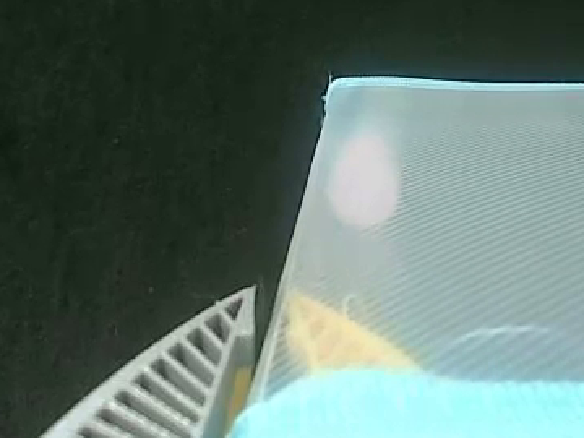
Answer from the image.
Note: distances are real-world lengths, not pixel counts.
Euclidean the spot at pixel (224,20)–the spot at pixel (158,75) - 3.1 centimeters
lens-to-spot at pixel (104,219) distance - 26.0 centimeters
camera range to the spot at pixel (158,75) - 26.5 centimeters
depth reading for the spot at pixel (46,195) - 26.3 centimeters
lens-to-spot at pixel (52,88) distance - 26.7 centimeters
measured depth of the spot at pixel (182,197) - 25.9 centimeters
